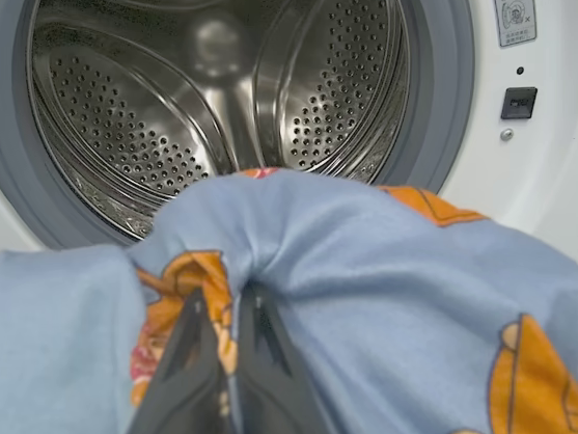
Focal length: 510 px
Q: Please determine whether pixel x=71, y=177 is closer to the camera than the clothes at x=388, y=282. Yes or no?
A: No
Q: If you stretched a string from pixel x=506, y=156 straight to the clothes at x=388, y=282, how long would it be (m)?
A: Approx. 0.313 m
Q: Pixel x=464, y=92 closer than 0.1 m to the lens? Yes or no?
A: No
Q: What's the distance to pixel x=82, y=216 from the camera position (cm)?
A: Approx. 35.9 cm
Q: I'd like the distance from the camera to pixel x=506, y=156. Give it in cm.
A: Approx. 37.1 cm
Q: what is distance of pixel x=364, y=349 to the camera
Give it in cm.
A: Approx. 8.9 cm
